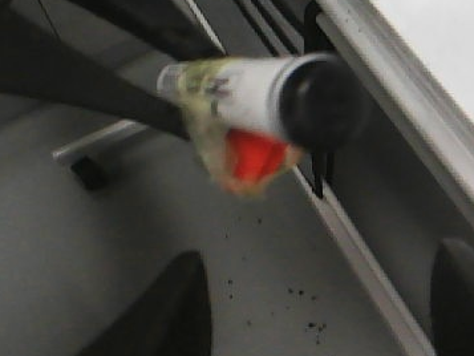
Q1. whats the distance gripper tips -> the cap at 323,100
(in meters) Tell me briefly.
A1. The distance separating the cap at 323,100 from the fingertips is 0.039 meters.

